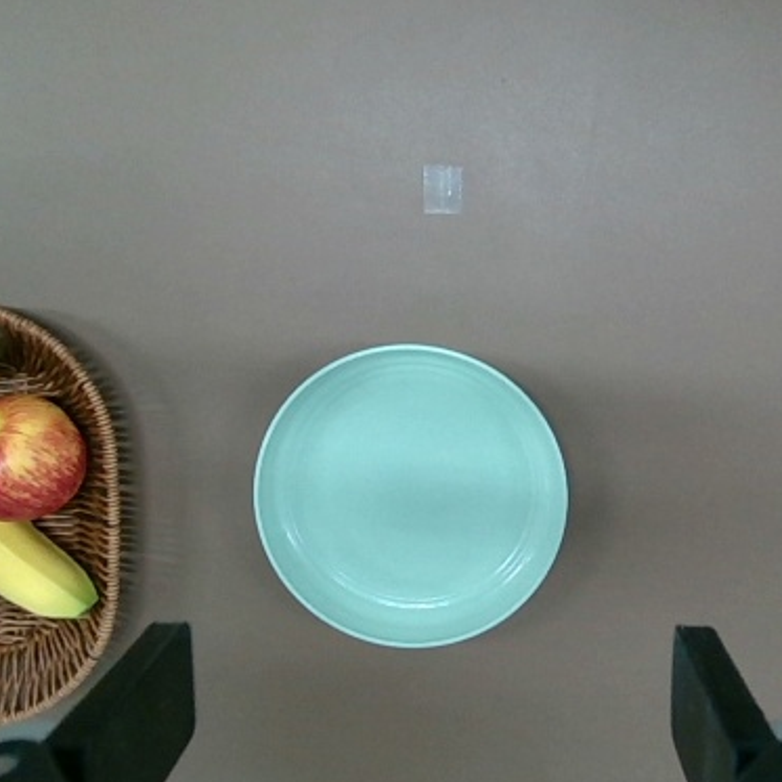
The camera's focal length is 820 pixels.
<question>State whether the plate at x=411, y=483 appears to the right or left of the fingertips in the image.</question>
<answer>left</answer>
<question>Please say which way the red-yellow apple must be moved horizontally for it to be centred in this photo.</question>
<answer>right</answer>
